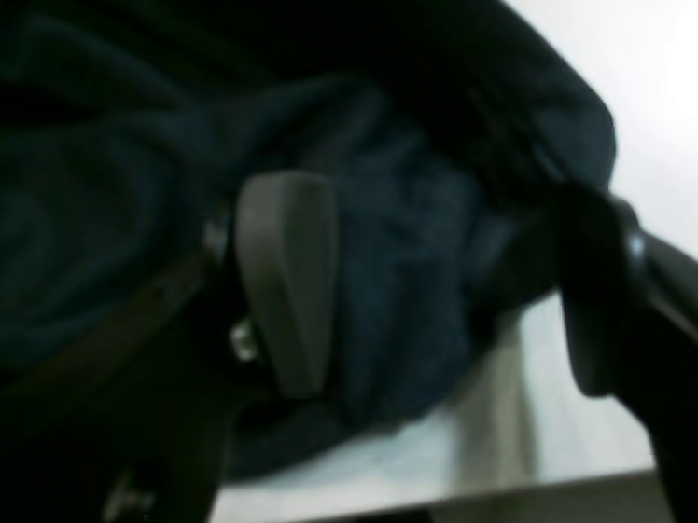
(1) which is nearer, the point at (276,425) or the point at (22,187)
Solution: It's the point at (276,425).
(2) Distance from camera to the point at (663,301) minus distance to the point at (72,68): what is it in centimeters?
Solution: I'd say -7.7 cm.
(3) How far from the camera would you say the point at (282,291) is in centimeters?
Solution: Close to 8.5 cm.
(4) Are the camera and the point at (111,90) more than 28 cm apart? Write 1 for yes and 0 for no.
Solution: 0
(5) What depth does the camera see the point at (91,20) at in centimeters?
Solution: The camera is 14.5 cm from the point at (91,20).
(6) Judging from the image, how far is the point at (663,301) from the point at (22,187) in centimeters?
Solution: I'd say 15.6 cm.
